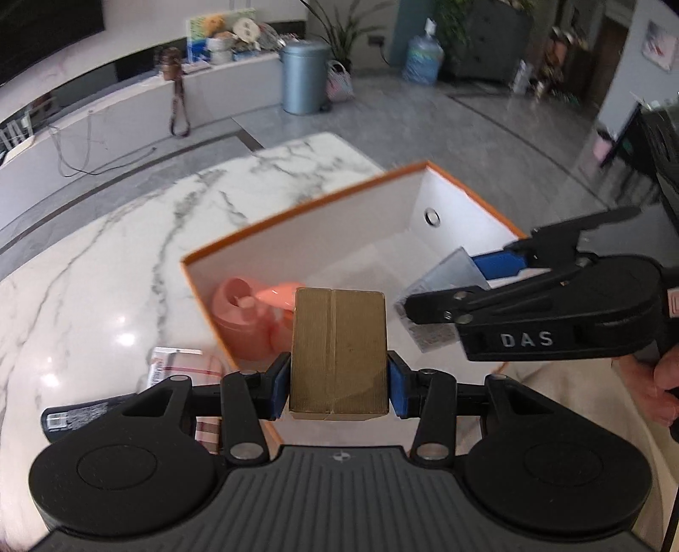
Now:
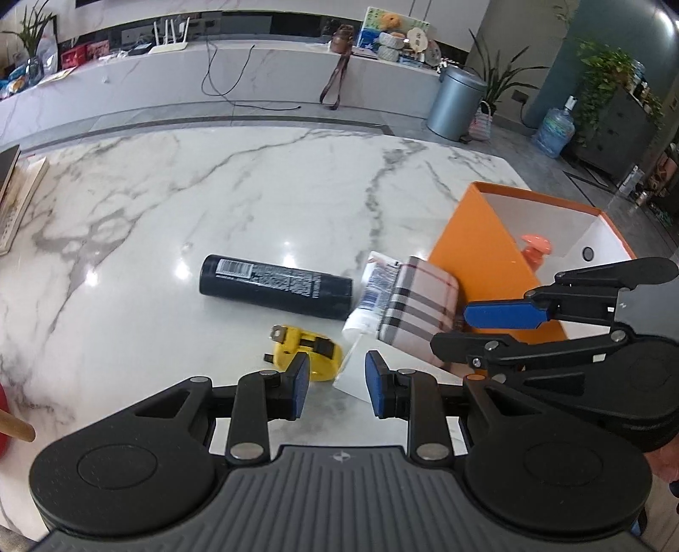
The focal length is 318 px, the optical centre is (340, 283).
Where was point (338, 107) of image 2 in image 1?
[190, 131]
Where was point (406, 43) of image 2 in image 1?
[236, 38]
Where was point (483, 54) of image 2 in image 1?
[321, 15]
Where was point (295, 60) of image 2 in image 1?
[132, 107]
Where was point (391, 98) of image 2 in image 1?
[239, 98]
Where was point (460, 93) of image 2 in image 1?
[304, 66]
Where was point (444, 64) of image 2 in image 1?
[281, 42]
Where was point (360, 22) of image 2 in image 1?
[185, 38]
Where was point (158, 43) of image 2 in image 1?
[10, 147]
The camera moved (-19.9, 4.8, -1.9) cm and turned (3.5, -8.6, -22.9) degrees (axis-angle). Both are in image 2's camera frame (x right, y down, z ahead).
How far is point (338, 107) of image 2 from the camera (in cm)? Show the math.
Match in image 1: (190, 131)
Lens distortion: too large to triangulate
Depth ~ 152.1 cm
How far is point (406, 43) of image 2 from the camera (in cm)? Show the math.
Match in image 1: (236, 38)
Lens distortion: too large to triangulate
Depth ~ 138.4 cm
